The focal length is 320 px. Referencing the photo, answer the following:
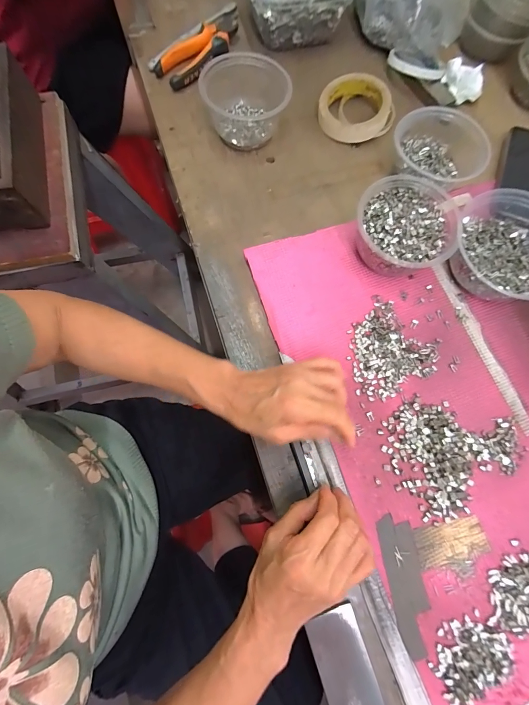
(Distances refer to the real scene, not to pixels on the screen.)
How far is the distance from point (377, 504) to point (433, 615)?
10.8 cm

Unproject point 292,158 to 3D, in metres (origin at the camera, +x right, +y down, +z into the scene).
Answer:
(0.040, -0.277, 0.462)

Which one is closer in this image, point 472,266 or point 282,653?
point 282,653

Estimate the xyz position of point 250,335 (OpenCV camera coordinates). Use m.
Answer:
(-0.017, -0.021, 0.391)

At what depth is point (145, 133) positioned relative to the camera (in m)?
0.743

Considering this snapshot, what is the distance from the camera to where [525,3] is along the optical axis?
445mm

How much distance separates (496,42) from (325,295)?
50.3 cm

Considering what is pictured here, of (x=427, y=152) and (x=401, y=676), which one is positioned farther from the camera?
(x=427, y=152)

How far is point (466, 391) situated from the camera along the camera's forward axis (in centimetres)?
36.9

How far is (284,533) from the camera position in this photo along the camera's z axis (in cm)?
28.8

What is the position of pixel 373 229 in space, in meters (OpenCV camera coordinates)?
(0.124, -0.139, 0.365)

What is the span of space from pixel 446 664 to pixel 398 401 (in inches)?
9.53

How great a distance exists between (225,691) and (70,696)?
0.113 meters

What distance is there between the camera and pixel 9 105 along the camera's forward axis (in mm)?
404

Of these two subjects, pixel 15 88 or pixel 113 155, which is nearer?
pixel 15 88

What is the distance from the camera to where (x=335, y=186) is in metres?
0.453

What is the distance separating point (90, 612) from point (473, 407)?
0.419 m

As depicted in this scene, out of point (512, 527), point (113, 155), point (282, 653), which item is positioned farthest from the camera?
point (113, 155)

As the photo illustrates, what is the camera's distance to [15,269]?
452mm

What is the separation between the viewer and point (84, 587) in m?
0.260

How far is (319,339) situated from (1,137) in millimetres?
455

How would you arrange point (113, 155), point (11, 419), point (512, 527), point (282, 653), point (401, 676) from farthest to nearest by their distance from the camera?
point (113, 155) > point (512, 527) > point (401, 676) > point (282, 653) > point (11, 419)

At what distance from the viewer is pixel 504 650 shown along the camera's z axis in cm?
30.2
